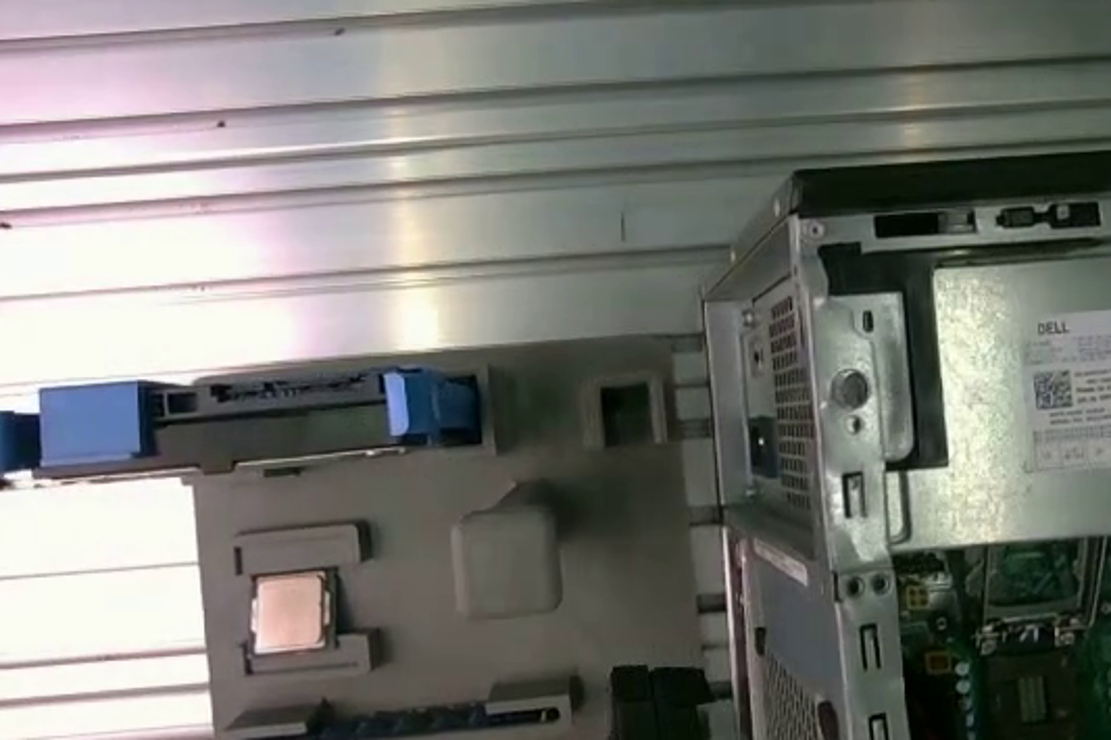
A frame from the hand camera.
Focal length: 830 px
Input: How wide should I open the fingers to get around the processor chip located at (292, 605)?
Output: 0.034 m
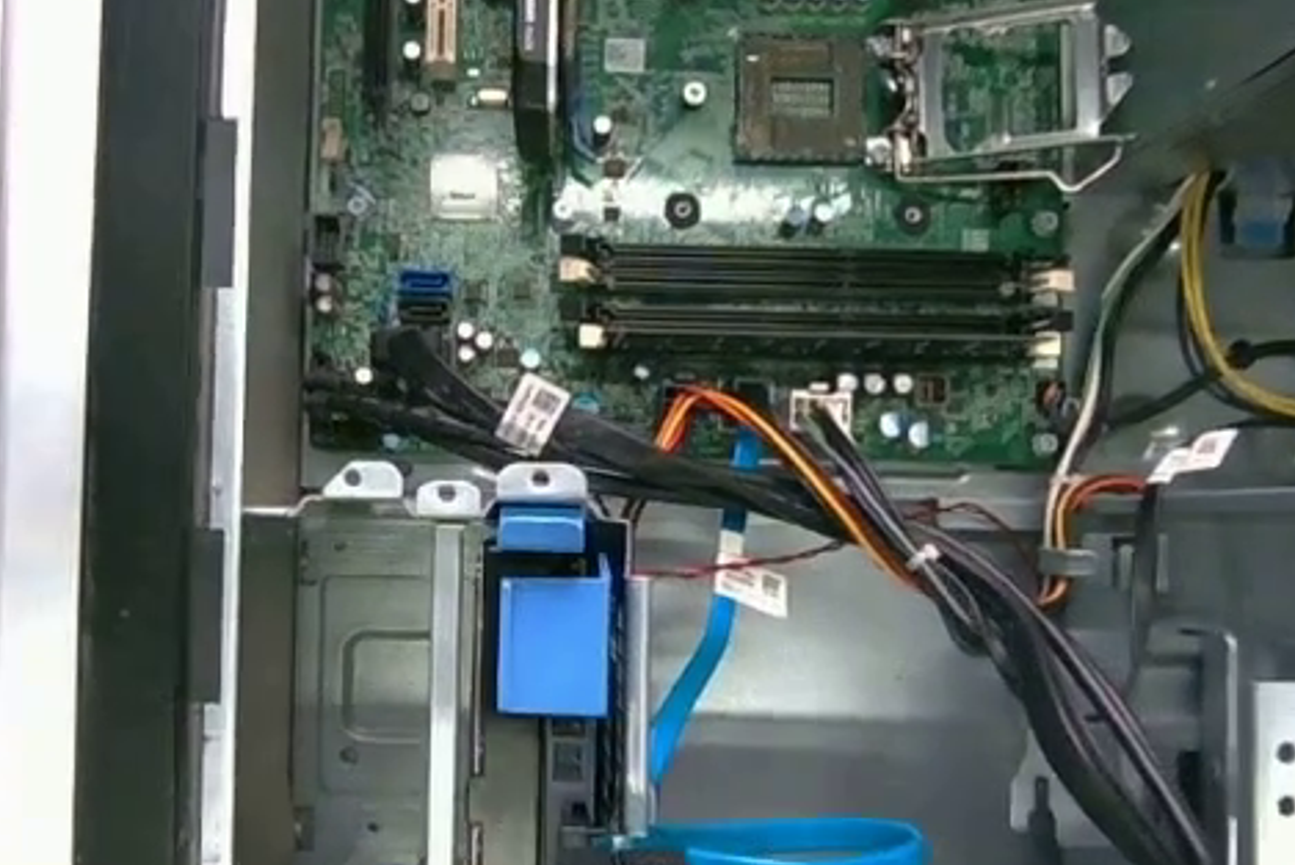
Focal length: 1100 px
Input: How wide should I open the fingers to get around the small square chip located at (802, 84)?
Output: 0.041 m
